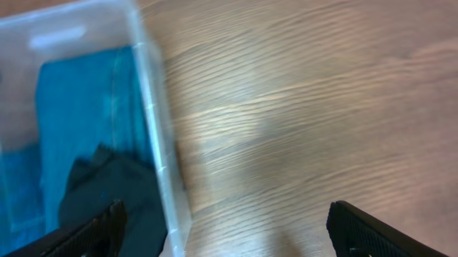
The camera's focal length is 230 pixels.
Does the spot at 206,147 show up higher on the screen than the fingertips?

Yes.

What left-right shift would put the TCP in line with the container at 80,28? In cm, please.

It's 21.4 centimetres to the left.

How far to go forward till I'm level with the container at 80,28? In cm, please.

About 28.9 centimetres, forward only.

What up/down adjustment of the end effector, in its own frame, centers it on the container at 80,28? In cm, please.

Jog 6.4 centimetres up.

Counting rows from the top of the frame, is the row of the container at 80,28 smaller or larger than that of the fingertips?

The row number is smaller for the container at 80,28.

